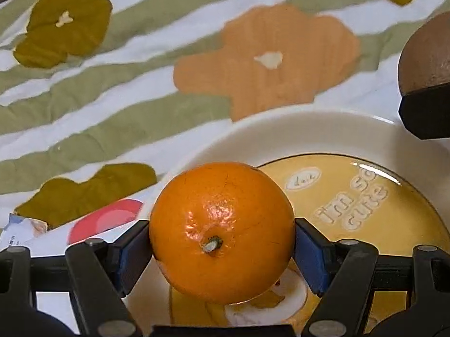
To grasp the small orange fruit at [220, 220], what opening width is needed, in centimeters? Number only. 5.5
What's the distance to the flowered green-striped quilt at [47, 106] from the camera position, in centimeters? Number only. 58.7
